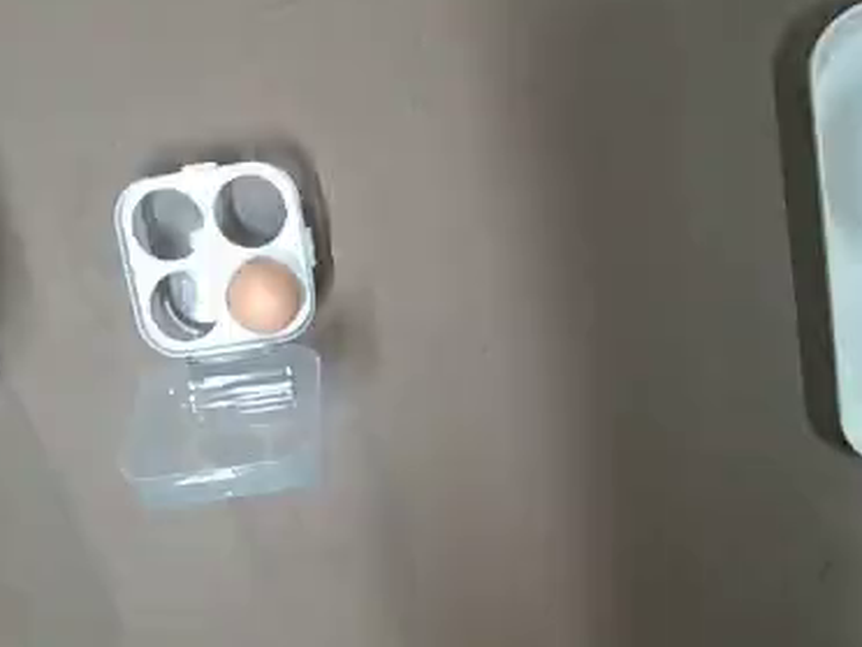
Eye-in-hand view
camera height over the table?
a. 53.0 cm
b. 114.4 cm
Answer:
a
